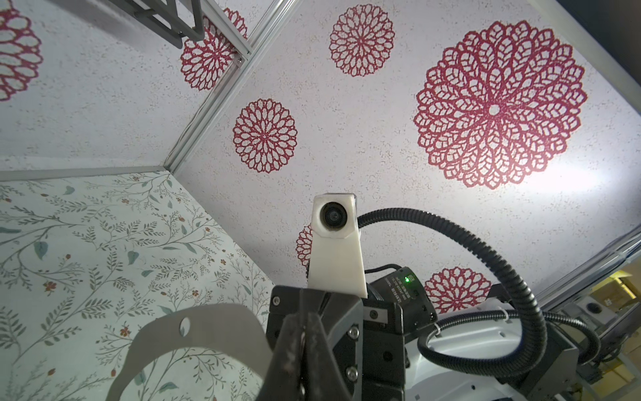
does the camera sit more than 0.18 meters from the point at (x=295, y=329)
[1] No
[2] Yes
1
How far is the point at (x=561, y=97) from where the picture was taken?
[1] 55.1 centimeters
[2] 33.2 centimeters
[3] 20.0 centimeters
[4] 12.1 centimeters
1
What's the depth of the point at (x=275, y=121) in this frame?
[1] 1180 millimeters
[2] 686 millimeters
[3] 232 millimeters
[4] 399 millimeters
2
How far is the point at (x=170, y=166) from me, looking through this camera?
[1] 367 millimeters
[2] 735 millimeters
2
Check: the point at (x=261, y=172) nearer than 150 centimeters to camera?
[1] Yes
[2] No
1
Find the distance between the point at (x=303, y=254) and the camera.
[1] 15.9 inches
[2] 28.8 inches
2
